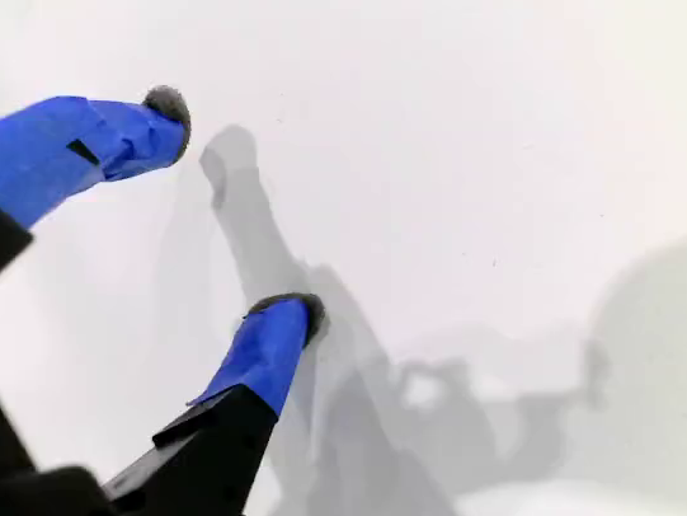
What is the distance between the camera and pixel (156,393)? 19.7 centimetres.
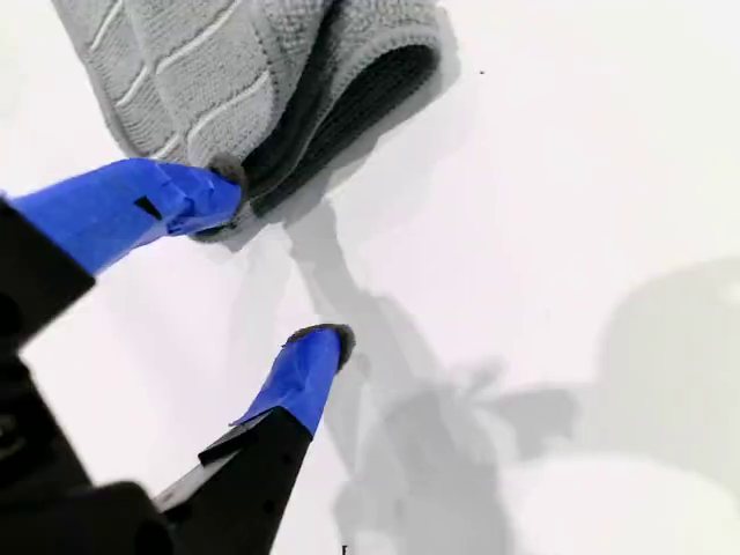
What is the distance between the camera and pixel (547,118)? 13.6 centimetres.
